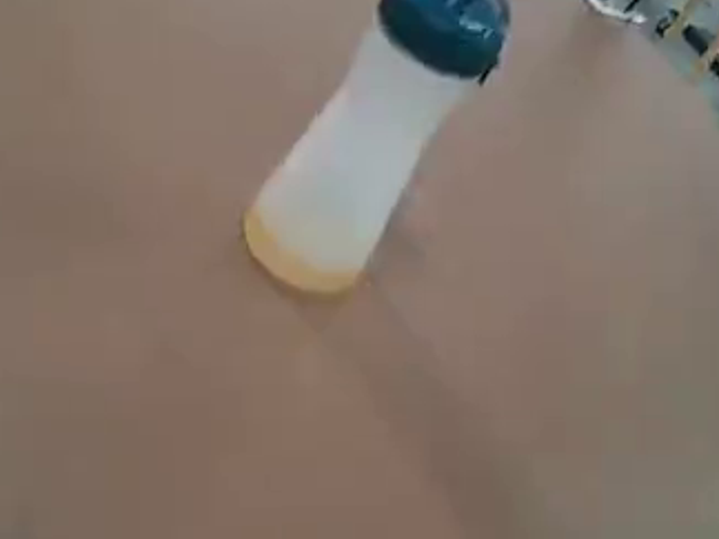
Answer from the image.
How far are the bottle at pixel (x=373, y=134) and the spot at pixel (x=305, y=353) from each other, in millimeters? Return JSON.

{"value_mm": 111}

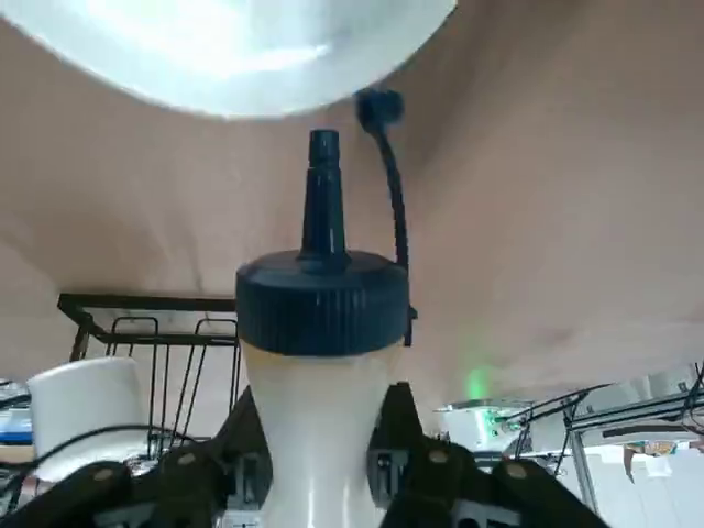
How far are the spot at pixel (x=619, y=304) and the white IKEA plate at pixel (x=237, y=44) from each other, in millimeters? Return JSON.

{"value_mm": 483}

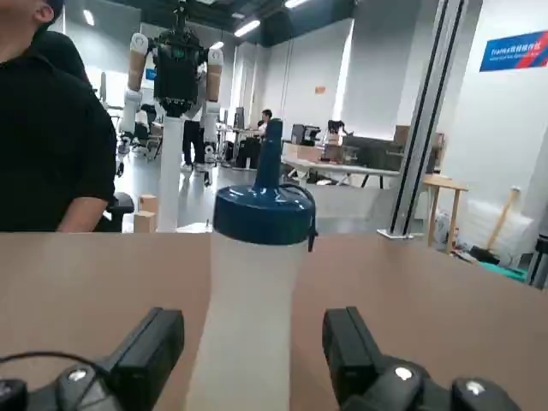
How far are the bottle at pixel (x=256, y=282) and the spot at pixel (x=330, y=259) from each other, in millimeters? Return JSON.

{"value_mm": 392}

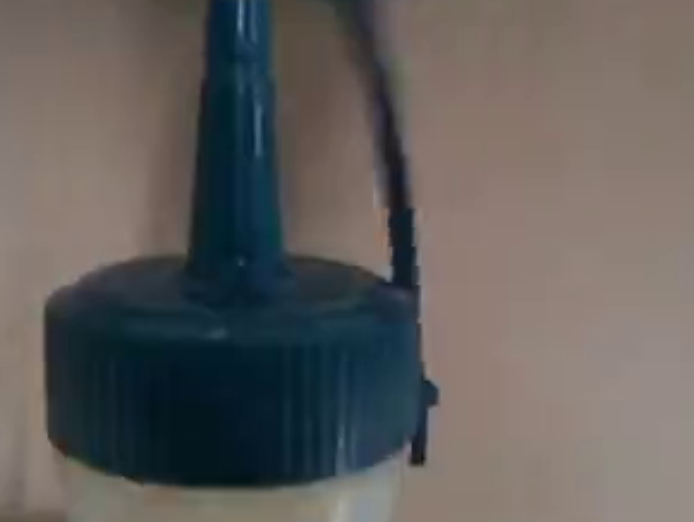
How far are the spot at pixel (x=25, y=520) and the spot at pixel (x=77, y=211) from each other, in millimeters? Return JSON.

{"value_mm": 179}

